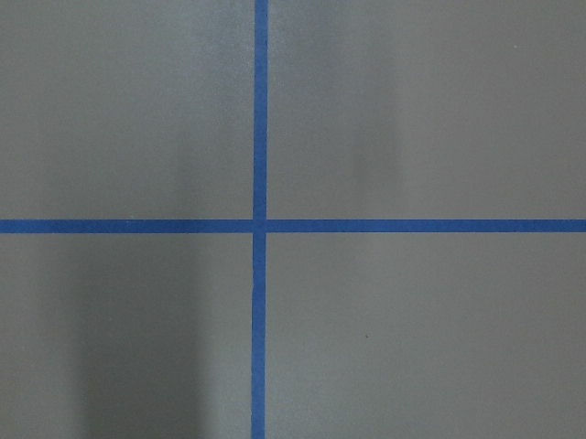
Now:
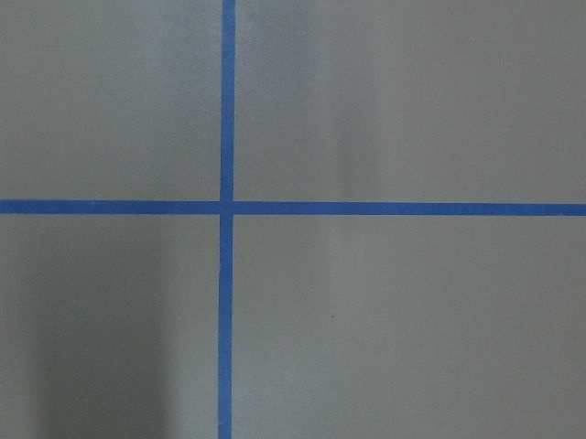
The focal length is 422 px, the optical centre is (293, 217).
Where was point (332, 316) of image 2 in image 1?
[366, 336]
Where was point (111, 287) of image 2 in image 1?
[146, 305]
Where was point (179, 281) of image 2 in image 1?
[213, 299]
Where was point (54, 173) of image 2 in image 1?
[90, 192]
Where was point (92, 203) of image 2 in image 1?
[128, 222]
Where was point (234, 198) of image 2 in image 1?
[267, 217]
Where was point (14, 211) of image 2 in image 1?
[52, 231]
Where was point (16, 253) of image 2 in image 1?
[55, 272]
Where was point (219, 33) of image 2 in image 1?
[251, 48]
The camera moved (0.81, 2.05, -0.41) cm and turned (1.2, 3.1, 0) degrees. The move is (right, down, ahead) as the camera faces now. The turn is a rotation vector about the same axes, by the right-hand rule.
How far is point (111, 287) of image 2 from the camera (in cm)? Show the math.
Same point in image 1: (146, 305)
Lens distortion: small
Corrected for the turn = (146, 305) rotated by (-1.2, -3.1, 0) degrees = (119, 316)
Shift in y = 316 − 287 = 29 px
Pixels from centre = 316 − 217 = 99 px
Depth = (focal length × move down − pixels from centre × move ahead) / shift = (422 × 2.05 − 99 × (-0.41)) / 29 = (865.1 − (-40.59)) / 29 = 905.69 / 29 = 31.2 cm
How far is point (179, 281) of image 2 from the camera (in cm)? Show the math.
Same point in image 1: (213, 299)
Lens distortion: small
Corrected for the turn = (213, 299) rotated by (-1.2, -3.1, 0) degrees = (189, 309)
Shift in y = 309 − 281 = 28 px
Pixels from centre = 309 − 217 = 92 px
Depth = (focal length × move down − pixels from centre × move ahead) / shift = (422 × 2.05 − 92 × (-0.41)) / 28 = (865.1 − (-37.72)) / 28 = 902.82 / 28 = 32.2 cm
